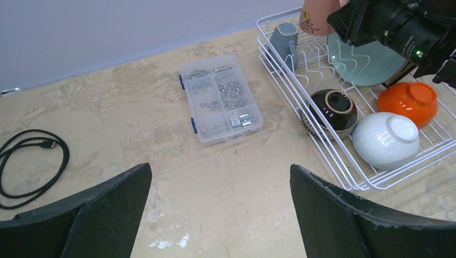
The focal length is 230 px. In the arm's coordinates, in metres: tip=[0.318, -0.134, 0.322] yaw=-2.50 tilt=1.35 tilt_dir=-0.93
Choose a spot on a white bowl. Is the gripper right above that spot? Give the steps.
White bowl: pixel (385, 138)
Spot straight below the gripper: (226, 227)
Gap right in the picture ≈ 0.283 m
Gap up in the picture ≈ 0.138 m
Picture right, in the arm's axes = (cos(yaw), sin(yaw)) = (cos(-2.50), sin(-2.50)) = (-0.801, -0.598)
Picture up, in the arm's axes = (-sin(yaw), cos(yaw)) = (0.598, -0.801)
Move = gap right * picture right + gap up * picture up = 0.283 * (-0.801, -0.598) + 0.138 * (0.598, -0.801) = (-0.144, -0.280) m
Target = tip + move = (0.318, -0.134) + (-0.144, -0.280) = (0.174, -0.414) m
Distance to move = sqrt((-0.144)^2 + (-0.280)^2) = 0.315 m
Lined up (within 0.02 m)? 0.315 >= 0.02, so no
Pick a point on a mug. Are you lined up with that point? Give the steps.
Mug: pixel (284, 37)
Spot straight below the gripper: (226, 227)
Gap right in the picture ≈ 0.117 m
Gap up in the picture ≈ 0.354 m
Picture right, in the arm's axes = (cos(yaw), sin(yaw)) = (cos(-2.50), sin(-2.50)) = (-0.801, -0.598)
Picture up, in the arm's axes = (-sin(yaw), cos(yaw)) = (0.598, -0.801)
Move = gap right * picture right + gap up * picture up = 0.117 * (-0.801, -0.598) + 0.354 * (0.598, -0.801) = (0.118, -0.354) m
Target = tip + move = (0.318, -0.134) + (0.118, -0.354) = (0.436, -0.488) m
Distance to move = sqrt(0.118^2 + (-0.354)^2) = 0.373 m
Lined up (within 0.02 m)? 0.373 >= 0.02, so no
